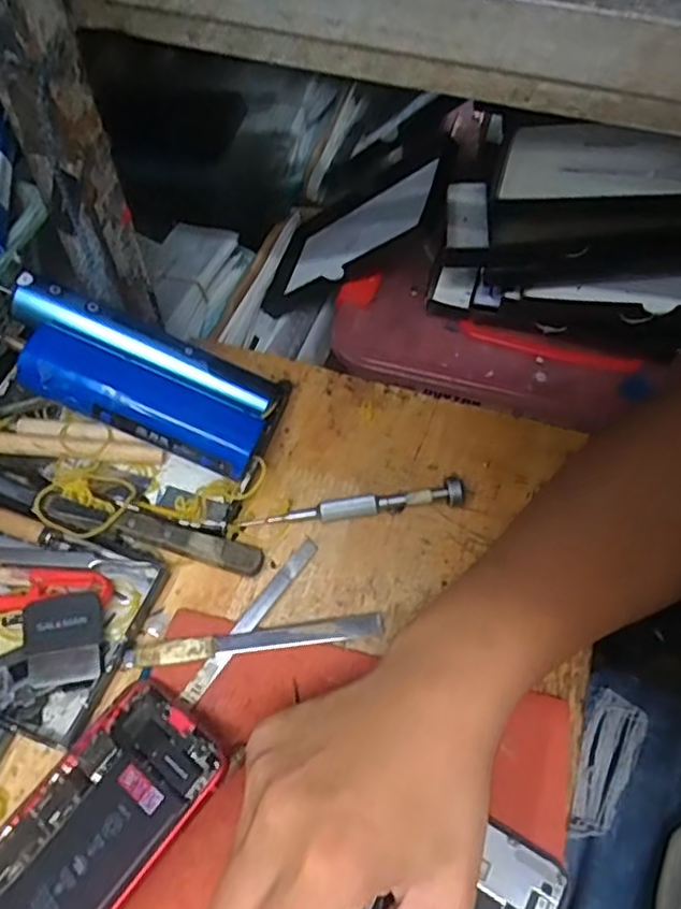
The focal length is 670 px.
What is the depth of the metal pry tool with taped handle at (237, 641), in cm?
34.0
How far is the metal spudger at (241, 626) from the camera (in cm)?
34.9
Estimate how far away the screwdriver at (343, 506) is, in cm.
37.6
